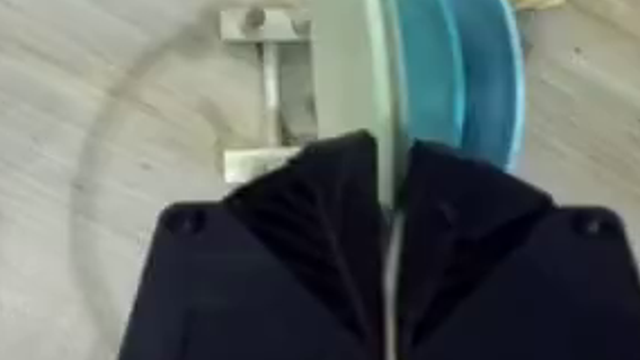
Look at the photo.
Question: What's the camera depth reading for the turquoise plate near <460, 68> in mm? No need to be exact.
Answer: Depth: 306 millimeters.

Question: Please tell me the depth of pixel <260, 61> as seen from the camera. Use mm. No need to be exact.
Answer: 407 millimeters, roughly.

